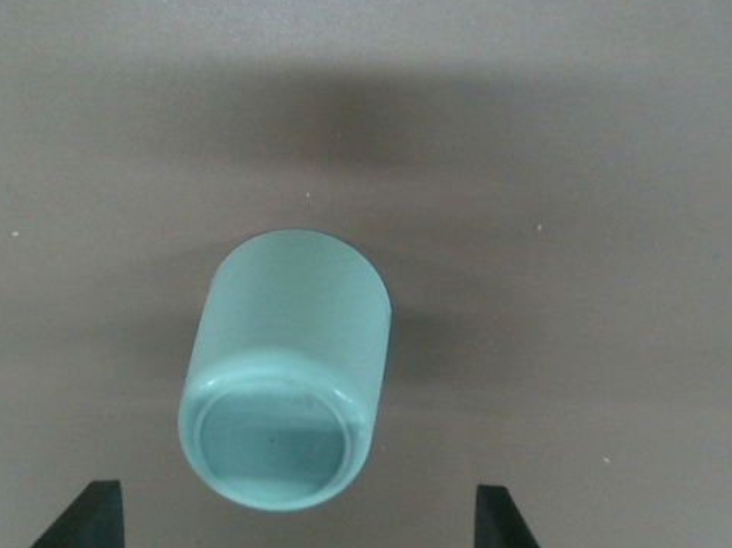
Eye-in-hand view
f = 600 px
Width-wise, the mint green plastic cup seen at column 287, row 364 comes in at 5.9 centimetres.
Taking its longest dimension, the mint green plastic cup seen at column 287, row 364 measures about 10.1 centimetres.
